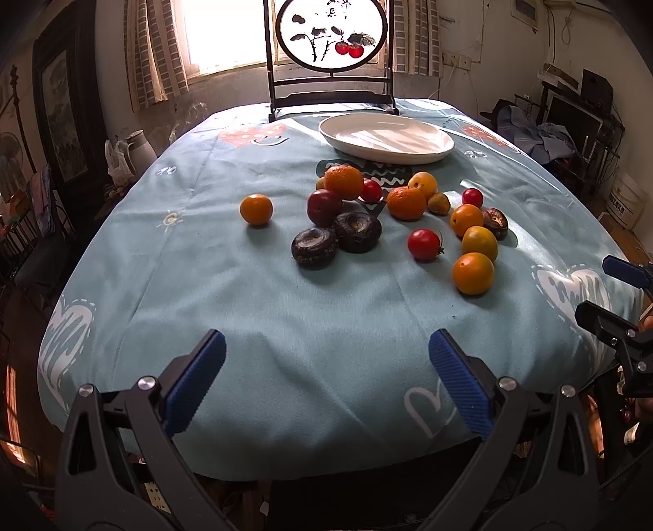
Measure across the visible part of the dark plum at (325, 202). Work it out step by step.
Actual size ≈ 3.8 cm
Edge pixels: (311, 221), (334, 192)
Size in pixels = √((334 − 311)² + (221 − 192)²) = 37 px
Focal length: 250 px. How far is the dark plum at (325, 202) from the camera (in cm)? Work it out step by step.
Depth = focal length × actual size ÷ size in pixels = 250 × 3.8 ÷ 37 = 25.7 cm
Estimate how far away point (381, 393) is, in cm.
13.4
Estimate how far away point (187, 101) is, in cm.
100.7
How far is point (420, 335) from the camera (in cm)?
16.0
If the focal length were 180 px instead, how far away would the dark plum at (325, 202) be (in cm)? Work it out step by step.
Depth = focal length × actual size ÷ size in pixels = 180 × 3.8 ÷ 37 = 18.5 cm
